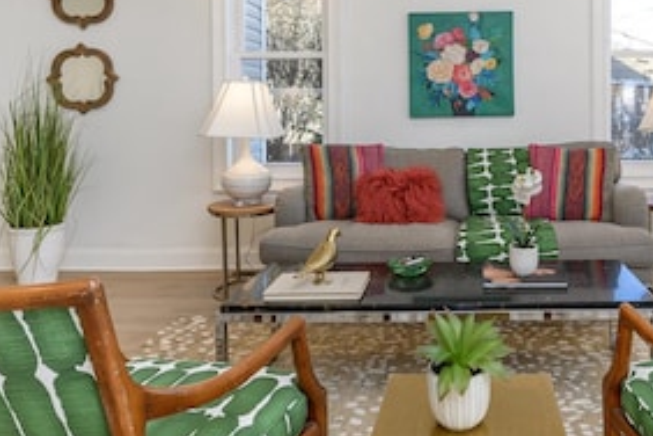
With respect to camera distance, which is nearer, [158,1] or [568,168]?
[568,168]

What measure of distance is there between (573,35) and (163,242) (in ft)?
9.95

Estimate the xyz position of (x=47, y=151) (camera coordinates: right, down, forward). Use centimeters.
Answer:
(-162, -43, 436)

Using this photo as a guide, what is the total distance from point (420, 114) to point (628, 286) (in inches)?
85.5

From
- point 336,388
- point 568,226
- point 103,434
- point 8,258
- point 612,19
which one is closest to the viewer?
point 103,434

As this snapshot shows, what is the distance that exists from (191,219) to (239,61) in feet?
3.60

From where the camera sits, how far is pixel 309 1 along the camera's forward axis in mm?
4502

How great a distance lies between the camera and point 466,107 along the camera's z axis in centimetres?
418

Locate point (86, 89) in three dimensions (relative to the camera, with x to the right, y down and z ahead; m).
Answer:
(-1.53, -0.88, 4.67)

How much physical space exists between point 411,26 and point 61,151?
89.8 inches

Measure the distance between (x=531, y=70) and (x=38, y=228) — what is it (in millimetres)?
3166

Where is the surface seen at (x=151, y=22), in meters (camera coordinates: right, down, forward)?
(-1.12, -1.31, 4.54)

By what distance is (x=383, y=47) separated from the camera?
4.26m

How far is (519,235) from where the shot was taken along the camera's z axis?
103 inches

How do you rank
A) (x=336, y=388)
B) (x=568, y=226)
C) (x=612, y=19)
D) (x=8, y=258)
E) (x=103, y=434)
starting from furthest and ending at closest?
(x=8, y=258), (x=612, y=19), (x=568, y=226), (x=336, y=388), (x=103, y=434)

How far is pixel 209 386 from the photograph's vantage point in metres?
1.35

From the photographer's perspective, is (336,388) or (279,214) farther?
(279,214)

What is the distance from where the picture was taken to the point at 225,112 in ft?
12.8

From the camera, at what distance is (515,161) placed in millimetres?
3745

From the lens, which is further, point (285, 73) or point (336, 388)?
point (285, 73)

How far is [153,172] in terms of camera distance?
15.4ft

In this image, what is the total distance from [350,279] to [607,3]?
271 cm

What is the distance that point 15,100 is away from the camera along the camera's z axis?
186 inches
